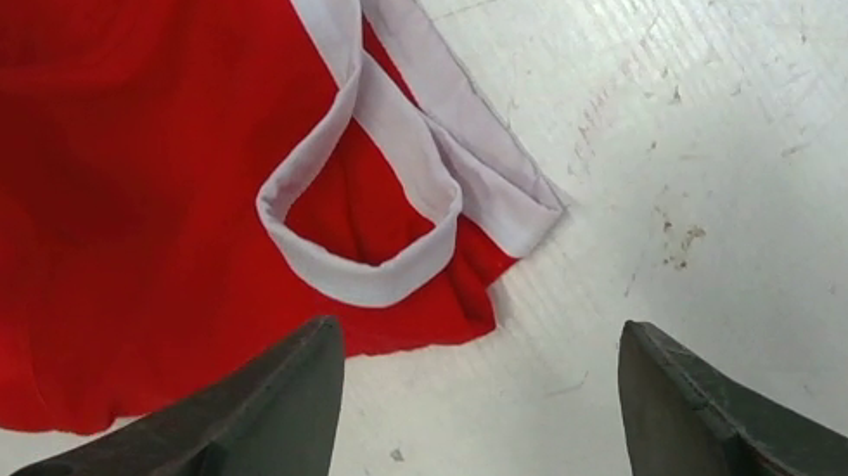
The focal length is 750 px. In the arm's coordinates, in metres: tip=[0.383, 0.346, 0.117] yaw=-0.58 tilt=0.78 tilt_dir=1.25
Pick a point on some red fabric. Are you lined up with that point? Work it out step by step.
Red fabric: at (118, 85)
Spot straight below the gripper: (561, 262)
Offset right in the picture ≈ -0.154 m
Offset up in the picture ≈ 0.059 m
Picture right, in the arm's axes = (cos(yaw), sin(yaw)) = (cos(-0.58), sin(-0.58)) = (0.836, -0.548)
Picture up, in the arm's axes = (-sin(yaw), cos(yaw)) = (0.548, 0.836)
Move = offset right · picture right + offset up · picture up = -0.154 · (0.836, -0.548) + 0.059 · (0.548, 0.836) = (-0.096, 0.134) m
Target = tip + move = (0.383, 0.346) + (-0.096, 0.134) = (0.287, 0.480) m
Distance to move = √((-0.096)² + 0.134²) = 0.165 m
Lined up (within 0.02 m)? 0.165 ≥ 0.02, so no
